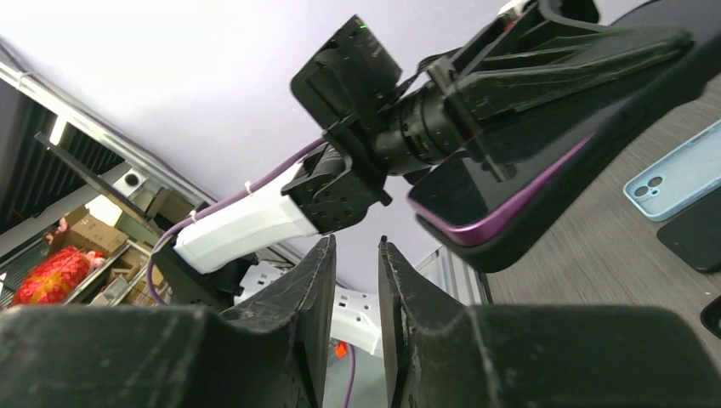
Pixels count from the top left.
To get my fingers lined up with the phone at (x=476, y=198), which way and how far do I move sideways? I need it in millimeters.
43 mm right.
